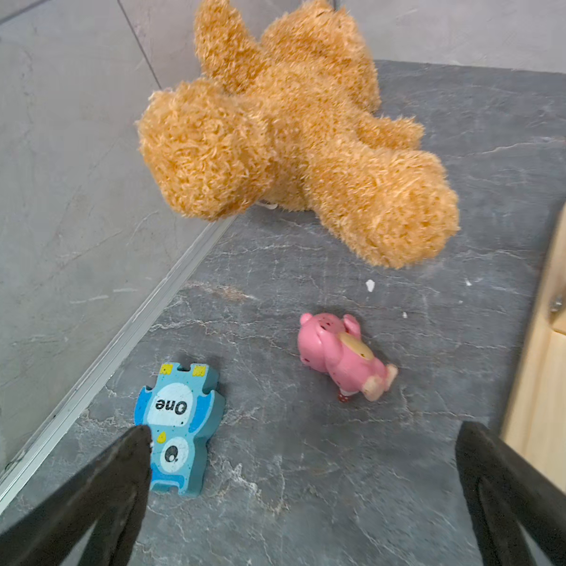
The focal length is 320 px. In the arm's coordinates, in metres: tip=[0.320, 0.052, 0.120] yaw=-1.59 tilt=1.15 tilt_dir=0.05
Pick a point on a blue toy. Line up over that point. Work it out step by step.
Blue toy: at (181, 407)
Where the gripper would land: (333, 493)
Offset right in the image ≈ -0.094 m
Offset up in the image ≈ 0.042 m
Image right, in the arm's axes = (cos(yaw), sin(yaw)) = (cos(-1.59), sin(-1.59)) = (-0.019, -1.000)
Image up, in the arm's axes = (-sin(yaw), cos(yaw)) = (1.000, -0.019)
Move = offset right × image right + offset up × image up = -0.094 × (-0.019, -1.000) + 0.042 × (1.000, -0.019) = (0.044, 0.093) m
Target = tip + move = (0.320, 0.052) + (0.044, 0.093) = (0.364, 0.145) m
Length of the move = √(0.044² + 0.093²) = 0.103 m
Already lined up (within 0.02 m)? 0.103 ≥ 0.02, so no
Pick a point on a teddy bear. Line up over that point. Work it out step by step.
Teddy bear: at (269, 132)
Where the gripper would land: (333, 493)
Offset right in the image ≈ -0.021 m
Offset up in the image ≈ 0.166 m
Image right, in the arm's axes = (cos(yaw), sin(yaw)) = (cos(-1.59), sin(-1.59)) = (-0.019, -1.000)
Image up, in the arm's axes = (-sin(yaw), cos(yaw)) = (1.000, -0.019)
Move = offset right × image right + offset up × image up = -0.021 × (-0.019, -1.000) + 0.166 × (1.000, -0.019) = (0.166, 0.018) m
Target = tip + move = (0.320, 0.052) + (0.166, 0.018) = (0.486, 0.070) m
Length of the move = √(0.166² + 0.018²) = 0.167 m
Already lined up (within 0.02 m)? 0.167 ≥ 0.02, so no
